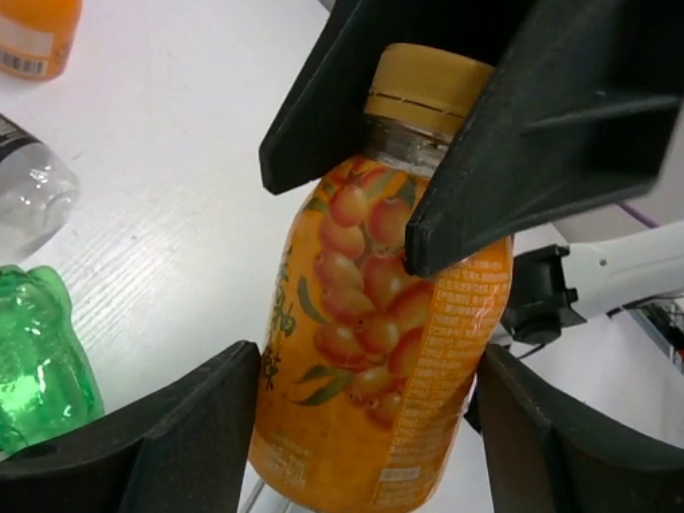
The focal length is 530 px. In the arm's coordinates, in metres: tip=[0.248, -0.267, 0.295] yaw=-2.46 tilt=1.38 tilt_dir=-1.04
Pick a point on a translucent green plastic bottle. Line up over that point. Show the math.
Translucent green plastic bottle: at (32, 371)
Where the gripper would land: (122, 467)
Gap right in the picture ≈ -0.069 m
Gap up in the picture ≈ 0.045 m
Picture right, in the arm's axes = (cos(yaw), sin(yaw)) = (cos(-2.46), sin(-2.46)) = (-0.777, -0.630)
Picture up, in the arm's axes = (-sin(yaw), cos(yaw)) = (0.630, -0.777)
Move = gap right · picture right + gap up · picture up = -0.069 · (-0.777, -0.630) + 0.045 · (0.630, -0.777) = (0.082, 0.009) m
Target = tip + move = (0.248, -0.267) + (0.082, 0.009) = (0.330, -0.258) m
Length of the move = √(0.082² + 0.009²) = 0.082 m
Lined up to begin with (within 0.02 m)? 0.082 ≥ 0.02, so no
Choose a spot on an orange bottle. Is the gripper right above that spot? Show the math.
Orange bottle: at (27, 8)
Where the gripper would land: (122, 467)
Gap right in the picture ≈ -0.134 m
Gap up in the picture ≈ 0.281 m
Picture right, in the arm's axes = (cos(yaw), sin(yaw)) = (cos(-2.46), sin(-2.46)) = (-0.777, -0.630)
Picture up, in the arm's axes = (-sin(yaw), cos(yaw)) = (0.630, -0.777)
Move = gap right · picture right + gap up · picture up = -0.134 · (-0.777, -0.630) + 0.281 · (0.630, -0.777) = (0.281, -0.134) m
Target = tip + move = (0.248, -0.267) + (0.281, -0.134) = (0.529, -0.401) m
Length of the move = √(0.281² + (-0.134)²) = 0.311 m
Lined up (within 0.02 m)? 0.311 ≥ 0.02, so no
